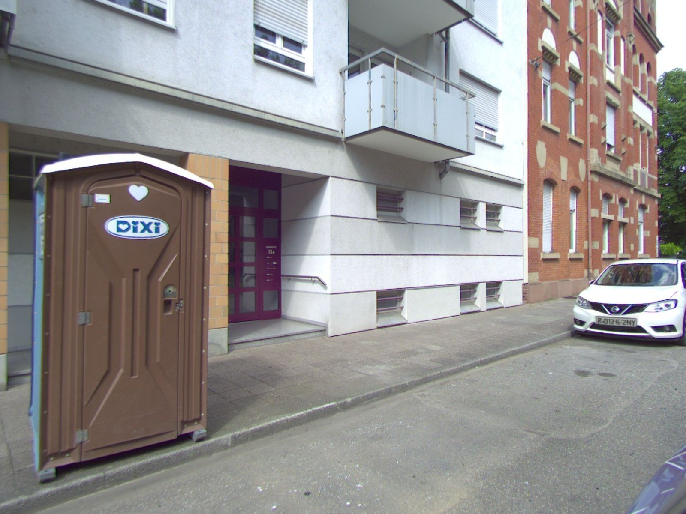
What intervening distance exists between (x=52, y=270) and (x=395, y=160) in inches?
277

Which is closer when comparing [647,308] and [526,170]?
[647,308]

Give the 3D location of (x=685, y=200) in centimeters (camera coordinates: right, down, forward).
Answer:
(3382, -542, 4249)

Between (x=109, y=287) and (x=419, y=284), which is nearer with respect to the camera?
(x=109, y=287)

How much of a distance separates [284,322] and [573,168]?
12350 millimetres

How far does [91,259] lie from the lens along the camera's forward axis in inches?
117

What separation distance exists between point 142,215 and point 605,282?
8.76m

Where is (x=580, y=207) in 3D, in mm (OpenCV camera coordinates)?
(8886, -1783, 16027)

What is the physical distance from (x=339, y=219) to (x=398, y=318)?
8.30ft

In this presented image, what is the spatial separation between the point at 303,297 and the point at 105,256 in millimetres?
5400

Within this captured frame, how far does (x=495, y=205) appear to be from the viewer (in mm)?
11955

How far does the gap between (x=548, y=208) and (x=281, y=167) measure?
35.5 feet

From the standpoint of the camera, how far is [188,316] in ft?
19.6

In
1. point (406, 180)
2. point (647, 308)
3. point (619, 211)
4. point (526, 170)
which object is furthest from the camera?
point (619, 211)

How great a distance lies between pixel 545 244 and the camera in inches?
542

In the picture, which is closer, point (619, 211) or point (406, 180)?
point (406, 180)

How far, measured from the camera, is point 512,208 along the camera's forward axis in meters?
12.3

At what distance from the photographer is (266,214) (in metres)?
8.55

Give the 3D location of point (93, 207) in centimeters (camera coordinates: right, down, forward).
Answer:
(-174, -33, 294)

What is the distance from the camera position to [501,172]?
11898 millimetres

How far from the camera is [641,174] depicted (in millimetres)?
21042

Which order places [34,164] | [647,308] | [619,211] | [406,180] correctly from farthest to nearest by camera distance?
[619,211] → [406,180] → [647,308] → [34,164]

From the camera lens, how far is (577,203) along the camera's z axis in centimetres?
1608
